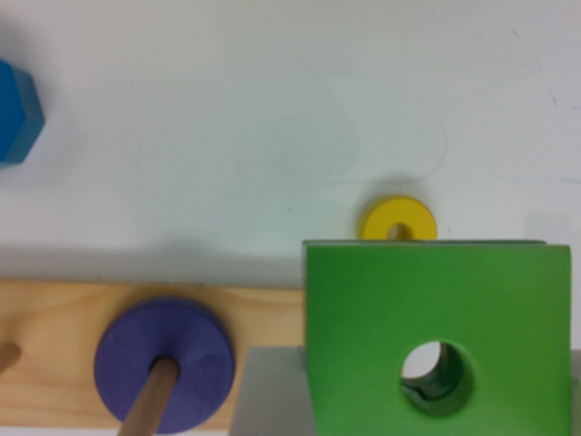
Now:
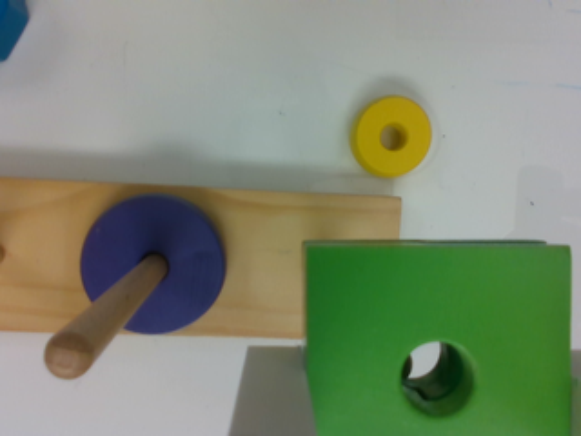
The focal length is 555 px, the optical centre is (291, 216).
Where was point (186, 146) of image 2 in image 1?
[197, 241]
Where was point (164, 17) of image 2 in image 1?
[177, 119]
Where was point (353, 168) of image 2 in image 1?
hidden
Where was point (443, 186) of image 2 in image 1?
hidden
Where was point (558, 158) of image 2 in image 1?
hidden
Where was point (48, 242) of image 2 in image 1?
[62, 342]
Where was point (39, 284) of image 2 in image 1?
[53, 382]
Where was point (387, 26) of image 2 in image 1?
[393, 125]
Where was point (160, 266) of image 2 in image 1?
[173, 372]
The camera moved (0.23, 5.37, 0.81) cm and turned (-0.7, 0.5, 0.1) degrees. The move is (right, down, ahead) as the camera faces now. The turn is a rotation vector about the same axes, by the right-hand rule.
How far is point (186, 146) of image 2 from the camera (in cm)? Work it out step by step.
Same point in image 1: (197, 241)
Lens distortion: small
Corrected for the turn = (197, 241) rotated by (0.7, -0.5, -0.1) degrees = (192, 234)
Disparity in y = 234 - 146 = 88 px
Pixels from centre = 234 - 216 = 18 px
Depth = (focal length * move down - pixels from centre * move ahead) / disparity = (555 * 5.37 - 18 * 0.81) / 88 = (2980.35 - 14.58) / 88 = 2965.77 / 88 = 33.7 cm
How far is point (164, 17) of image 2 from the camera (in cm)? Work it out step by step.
Same point in image 1: (177, 119)
Lens distortion: small
Corrected for the turn = (177, 119) rotated by (0.7, -0.5, -0.1) degrees = (172, 112)
Disparity in y = 112 - 17 = 95 px
Pixels from centre = 112 - 216 = -104 px
Depth = (focal length * move down - pixels from centre * move ahead) / disparity = (555 * 5.37 - (-104) * 0.81) / 95 = (2980.35 - (-84.24)) / 95 = 3064.59 / 95 = 32.3 cm
